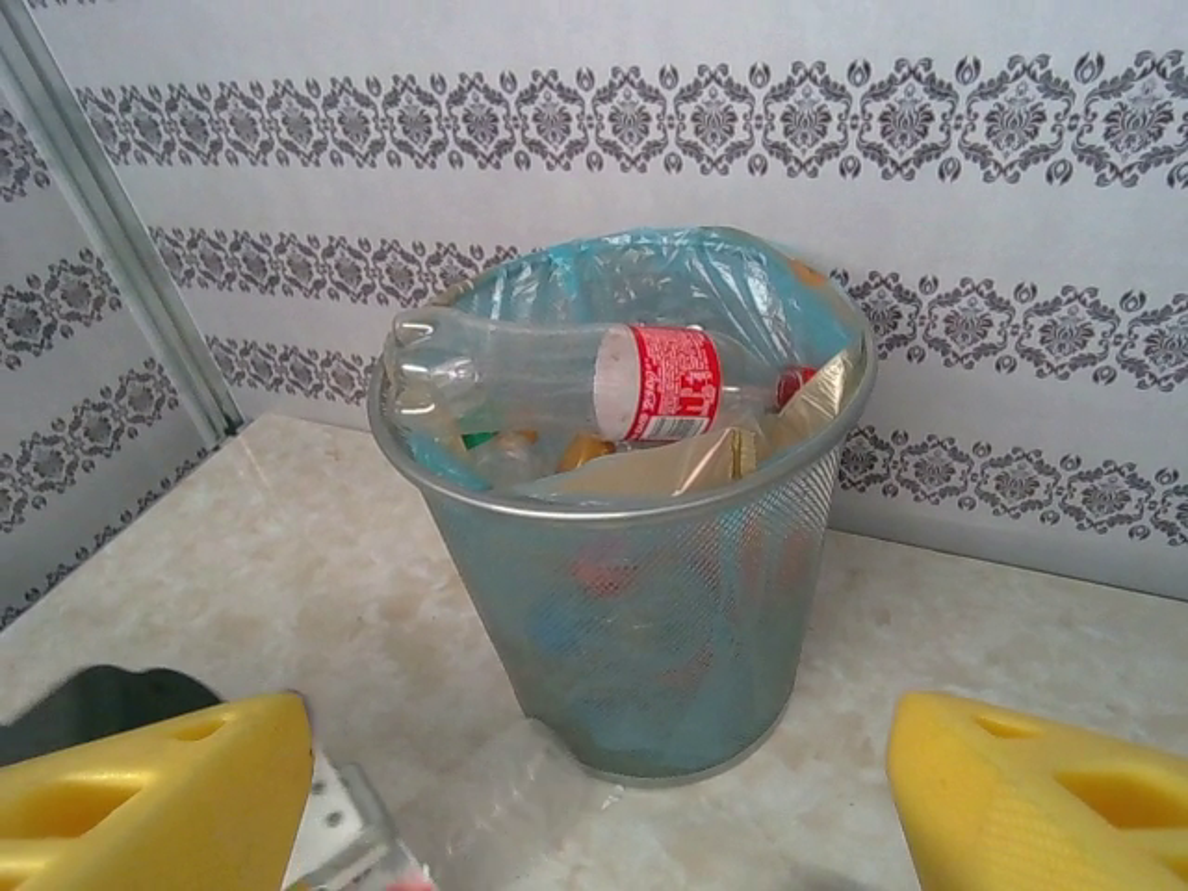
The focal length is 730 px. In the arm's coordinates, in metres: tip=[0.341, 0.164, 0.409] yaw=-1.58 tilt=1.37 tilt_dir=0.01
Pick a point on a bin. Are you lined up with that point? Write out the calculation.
Bin: at (632, 613)
Spot straight below the gripper: below the picture
Offset right in the picture ≈ -0.005 m
Offset up in the picture ≈ 0.179 m
Picture right, in the arm's axes = (cos(yaw), sin(yaw)) = (cos(-1.58), sin(-1.58)) = (-0.009, -1.000)
Picture up, in the arm's axes = (-sin(yaw), cos(yaw)) = (1.000, -0.009)
Move = offset right · picture right + offset up · picture up = -0.005 · (-0.009, -1.000) + 0.179 · (1.000, -0.009) = (0.179, 0.003) m
Goal = tip + move = (0.341, 0.164) + (0.179, 0.003) = (0.520, 0.167) m
Length of the move = √(0.179² + 0.003²) = 0.179 m
Lined up (within 0.02 m)? 0.179 ≥ 0.02, so no
